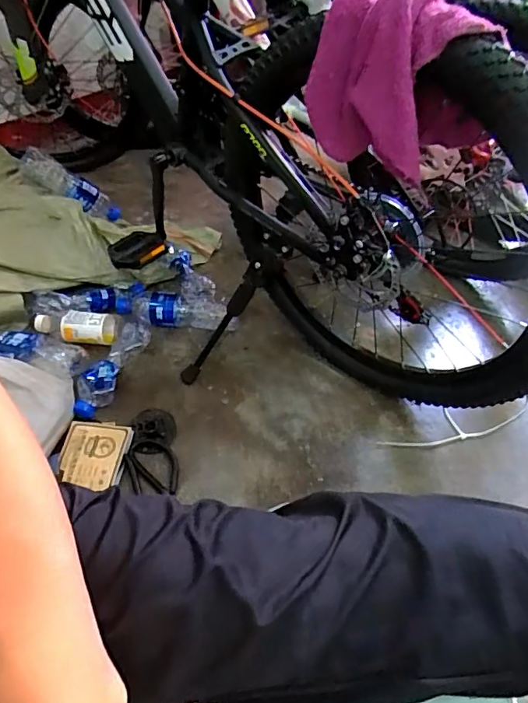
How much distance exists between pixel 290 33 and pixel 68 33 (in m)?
0.839

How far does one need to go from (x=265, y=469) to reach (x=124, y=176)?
972 millimetres

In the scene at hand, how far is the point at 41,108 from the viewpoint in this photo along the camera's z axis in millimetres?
1068

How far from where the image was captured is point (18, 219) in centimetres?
93.1

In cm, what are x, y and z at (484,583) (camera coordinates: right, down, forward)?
(15.5, 16.4, 33.9)

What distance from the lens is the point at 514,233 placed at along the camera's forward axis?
897mm

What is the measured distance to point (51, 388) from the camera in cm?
74.1

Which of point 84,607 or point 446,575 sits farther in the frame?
point 446,575

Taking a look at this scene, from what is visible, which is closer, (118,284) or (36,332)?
(36,332)

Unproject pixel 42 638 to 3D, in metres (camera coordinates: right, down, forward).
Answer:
(-0.114, 0.148, 0.250)

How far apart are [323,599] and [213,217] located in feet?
3.409

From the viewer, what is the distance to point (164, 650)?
0.299 metres

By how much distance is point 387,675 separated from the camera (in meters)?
0.328

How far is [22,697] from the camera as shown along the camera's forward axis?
0.240 meters

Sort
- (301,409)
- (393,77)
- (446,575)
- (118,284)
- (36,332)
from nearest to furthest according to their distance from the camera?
(446,575), (393,77), (301,409), (36,332), (118,284)

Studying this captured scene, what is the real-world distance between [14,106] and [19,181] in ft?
0.703

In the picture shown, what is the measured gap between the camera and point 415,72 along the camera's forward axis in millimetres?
434

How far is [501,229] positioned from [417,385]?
1.325 ft

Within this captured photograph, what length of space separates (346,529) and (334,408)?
1.464 ft

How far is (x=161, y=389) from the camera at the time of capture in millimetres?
810

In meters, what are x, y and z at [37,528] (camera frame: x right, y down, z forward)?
(-0.121, 0.095, 0.259)

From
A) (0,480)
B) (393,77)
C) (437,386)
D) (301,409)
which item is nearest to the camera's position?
(0,480)

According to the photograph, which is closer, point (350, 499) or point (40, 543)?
point (40, 543)
